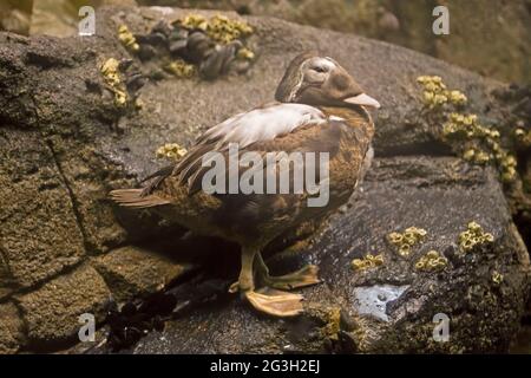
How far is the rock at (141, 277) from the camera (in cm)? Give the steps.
Edge pixels: (109, 290), (191, 266)
Physical span ≈ 13.7 cm
Apparent span = √((191 - 109)² + (290 - 266)²) = 85 px
Focal length ≈ 1280 px
Distance from the camera = focal length × physical span / apparent span = 1280 × 13.7 / 85 = 206.3 cm
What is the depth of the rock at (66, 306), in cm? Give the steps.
Edge pixels: (26, 334), (110, 292)
Physical span ≈ 14.7 cm
Apparent span = √((110 - 26)² + (334 - 292)²) = 94 px
Distance from the camera = focal length × physical span / apparent span = 1280 × 14.7 / 94 = 200.2 cm
